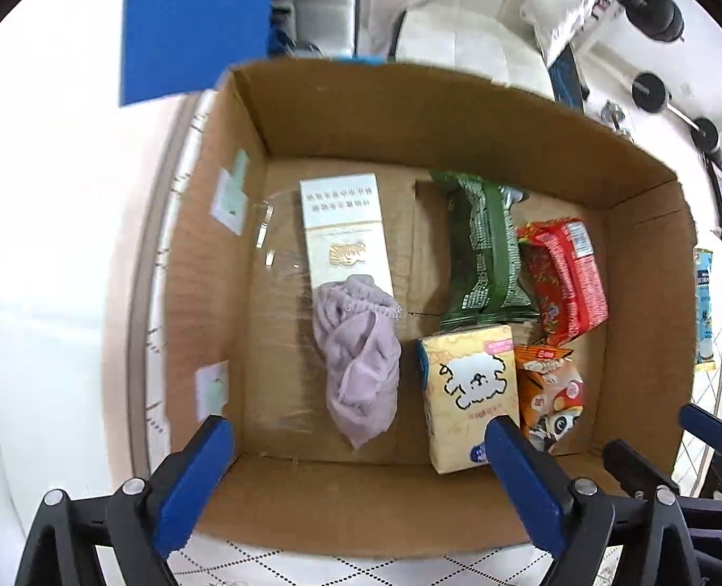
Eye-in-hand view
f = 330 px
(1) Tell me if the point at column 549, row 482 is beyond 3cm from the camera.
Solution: Yes.
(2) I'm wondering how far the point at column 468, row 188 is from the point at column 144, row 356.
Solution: Around 29.0cm.
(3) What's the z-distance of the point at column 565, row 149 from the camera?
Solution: Around 18.7cm.
